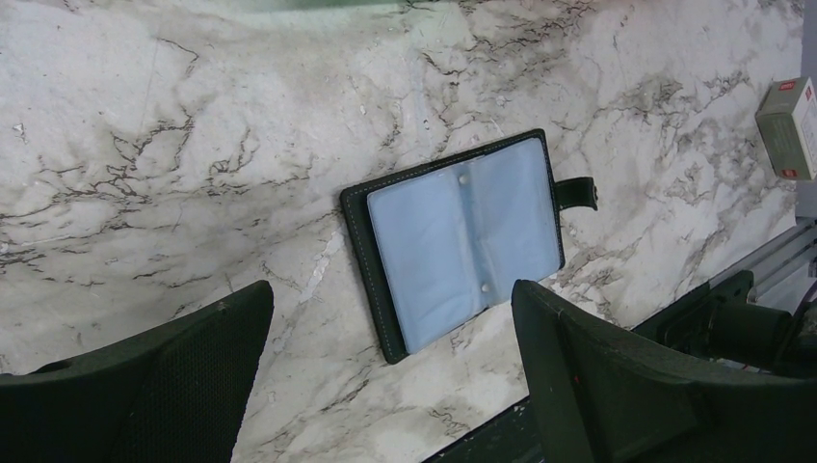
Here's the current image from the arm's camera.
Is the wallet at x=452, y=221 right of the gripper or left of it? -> right
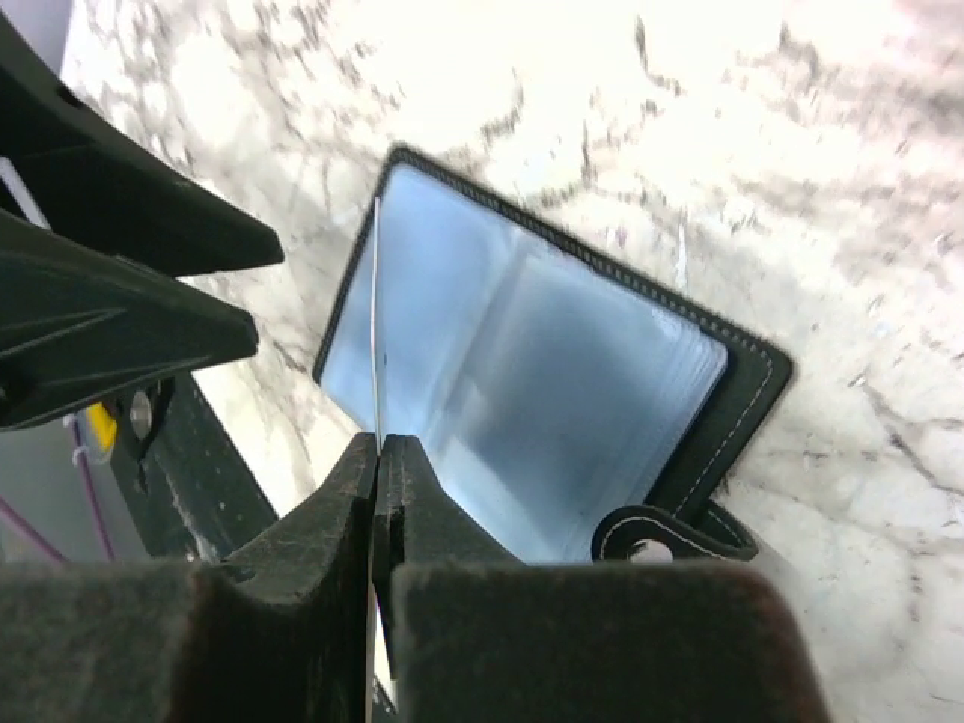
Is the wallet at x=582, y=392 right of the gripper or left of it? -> right
